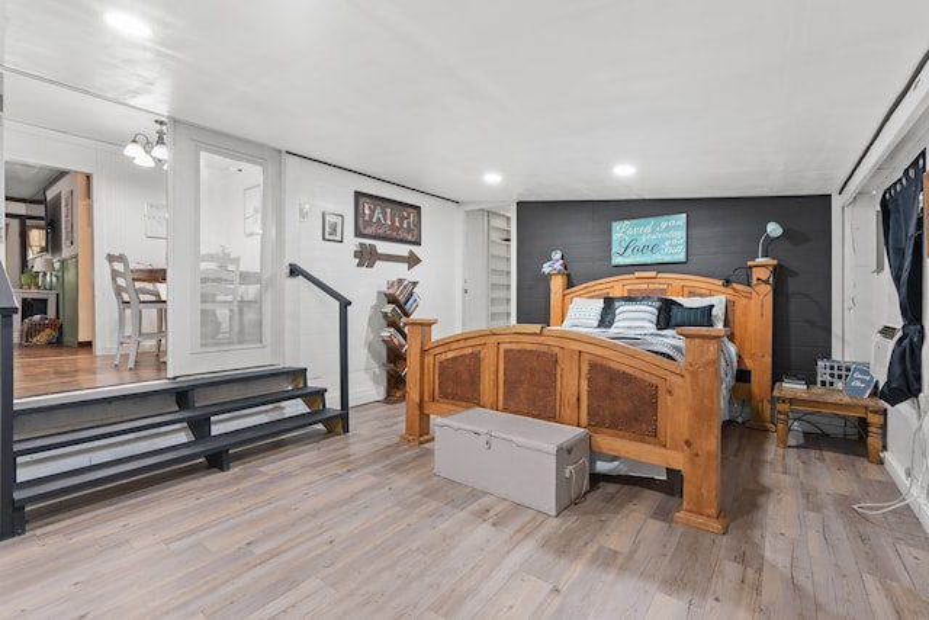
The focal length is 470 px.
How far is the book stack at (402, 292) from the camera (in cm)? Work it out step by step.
Opposite edges: (386, 291), (416, 291)
Physical size ≈ 30.1 cm
Apparent size = 416 - 386 = 30 px
Distance from the camera = focal length × physical size / apparent size = 470 × 30.1 / 30 = 471.6 cm
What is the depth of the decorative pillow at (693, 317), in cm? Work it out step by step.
Opposite edges: (669, 317), (712, 316)
Physical size ≈ 36.6 cm
Apparent size = √((712 - 669)² + (317 - 316)²) = 43 px
Distance from the camera = focal length × physical size / apparent size = 470 × 36.6 / 43 = 400.0 cm
